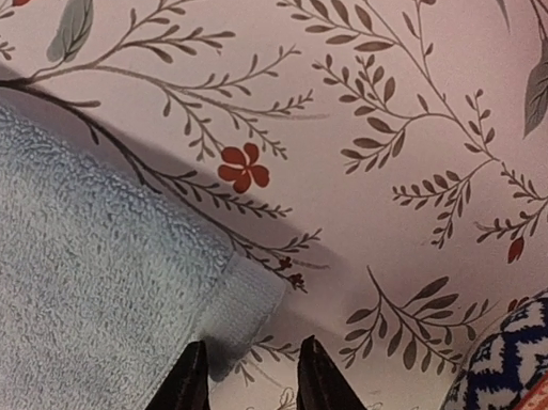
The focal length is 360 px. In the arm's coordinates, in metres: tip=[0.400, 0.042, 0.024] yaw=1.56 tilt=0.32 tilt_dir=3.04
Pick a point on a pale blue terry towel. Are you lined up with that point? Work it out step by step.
Pale blue terry towel: pixel (60, 284)
Where the gripper would land: (251, 334)
Gap right in the image ≈ -0.060 m
Gap up in the image ≈ 0.016 m
Image right, in the arm's axes = (cos(yaw), sin(yaw)) = (cos(1.56), sin(1.56)) = (0.011, 1.000)
Image up, in the arm's axes = (-sin(yaw), cos(yaw)) = (-1.000, 0.011)
Move = gap right * image right + gap up * image up = -0.060 * (0.011, 1.000) + 0.016 * (-1.000, 0.011) = (-0.017, -0.060) m
Target = tip + move = (0.400, 0.042) + (-0.017, -0.060) = (0.383, -0.018) m
Distance to move = sqrt((-0.017)^2 + (-0.060)^2) = 0.062 m
Lined up (within 0.02 m)? 0.062 >= 0.02, so no
